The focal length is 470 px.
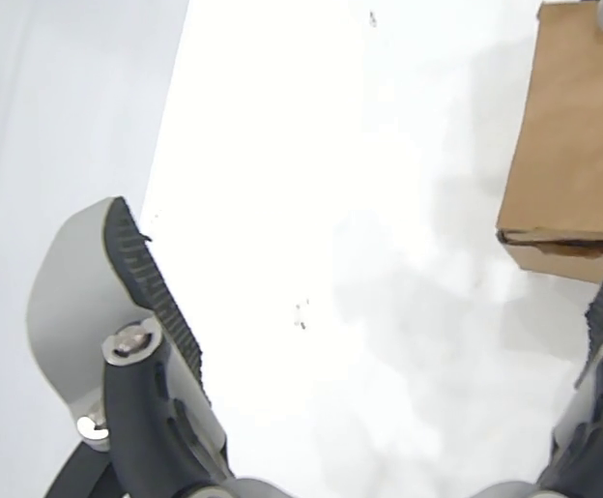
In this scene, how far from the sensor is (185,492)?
0.220ft

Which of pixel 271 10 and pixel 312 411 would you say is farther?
pixel 271 10

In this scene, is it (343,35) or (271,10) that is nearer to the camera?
(343,35)

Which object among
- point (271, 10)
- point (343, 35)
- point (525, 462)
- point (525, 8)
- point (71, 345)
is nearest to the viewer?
point (71, 345)

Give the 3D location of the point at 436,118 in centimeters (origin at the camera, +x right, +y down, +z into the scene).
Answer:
(6.9, -6.7, 23.0)

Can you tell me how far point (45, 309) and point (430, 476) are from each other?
185mm

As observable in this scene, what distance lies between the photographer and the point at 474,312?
0.683ft

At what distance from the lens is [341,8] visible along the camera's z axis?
0.881ft

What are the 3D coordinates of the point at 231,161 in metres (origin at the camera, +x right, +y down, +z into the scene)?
(-0.043, -0.055, 0.295)

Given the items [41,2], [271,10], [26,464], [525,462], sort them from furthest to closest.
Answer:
1. [41,2]
2. [26,464]
3. [271,10]
4. [525,462]

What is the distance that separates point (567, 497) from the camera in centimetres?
5.9

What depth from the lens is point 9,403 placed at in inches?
59.59

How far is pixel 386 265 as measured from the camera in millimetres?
234

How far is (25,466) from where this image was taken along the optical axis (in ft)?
4.751

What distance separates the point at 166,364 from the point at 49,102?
1.791 m

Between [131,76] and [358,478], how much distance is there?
4.757 ft

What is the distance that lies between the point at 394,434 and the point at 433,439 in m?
0.019

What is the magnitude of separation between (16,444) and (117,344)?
1693 mm

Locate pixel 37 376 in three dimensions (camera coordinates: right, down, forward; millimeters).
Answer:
(-761, 367, 1467)

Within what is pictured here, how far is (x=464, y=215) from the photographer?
216 millimetres

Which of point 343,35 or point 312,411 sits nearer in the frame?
point 312,411

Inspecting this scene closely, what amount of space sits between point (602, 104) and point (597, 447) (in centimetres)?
9.2

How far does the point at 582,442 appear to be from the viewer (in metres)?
0.068
